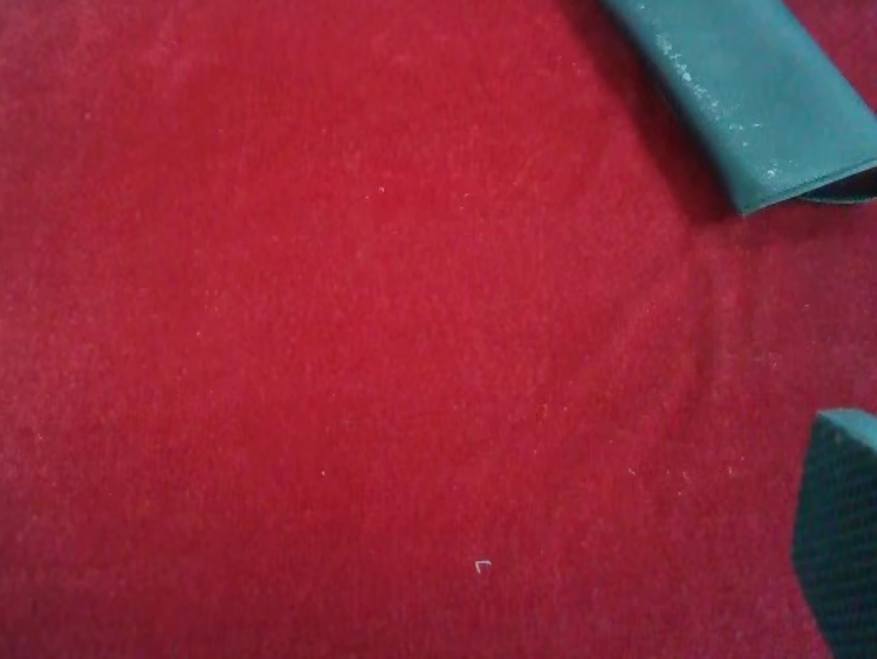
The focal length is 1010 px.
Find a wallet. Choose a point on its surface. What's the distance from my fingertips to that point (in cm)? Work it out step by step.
Where the fingertips would meet: pixel (383, 498), depth ≈ 12.0 cm
Wallet: pixel (783, 128), depth ≈ 42.0 cm
Forward = object depth − fingertip depth = 42.0 − 12.0 = 30.0 cm
Right of the fingertips ≈ 17.4 cm
Down from the fingertips ≈ -8.4 cm
Total distance = √(forward² + right² + down²) = √(30.0² + 17.4² + (-8.4)²) = 35.7 cm
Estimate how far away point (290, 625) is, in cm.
34.5
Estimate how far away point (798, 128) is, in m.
0.42
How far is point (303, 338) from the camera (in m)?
0.41
